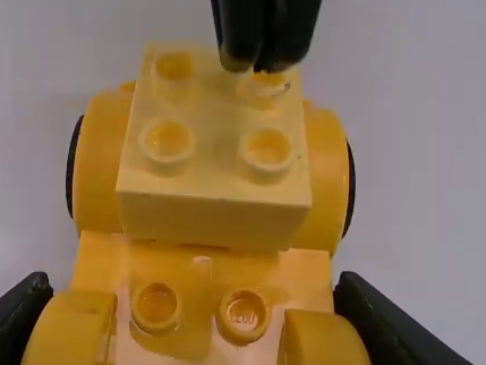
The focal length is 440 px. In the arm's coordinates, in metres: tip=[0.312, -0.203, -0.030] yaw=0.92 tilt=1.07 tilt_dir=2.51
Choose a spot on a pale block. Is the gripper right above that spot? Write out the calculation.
Pale block: at (214, 218)
Going straight down, the gripper lands at: (186, 299)
Error right in the image ~ 0.006 m
Error up in the image ~ 0.006 m
Image right, in the arm's axes = (cos(yaw), sin(yaw)) = (cos(0.92), sin(0.92)) = (0.606, 0.796)
Image up, in the arm's axes = (-sin(yaw), cos(yaw)) = (-0.796, 0.606)
Move = error right * image right + error up * image up = 0.006 * (0.606, 0.796) + 0.006 * (-0.796, 0.606) = (-0.001, 0.008) m
Goal = tip + move = (0.312, -0.203) + (-0.001, 0.008) = (0.311, -0.195) m
Length of the move = sqrt((-0.001)**2 + 0.008**2) = 0.008 m
Lined up (within 0.02 m)? 0.008 < 0.02, so yes
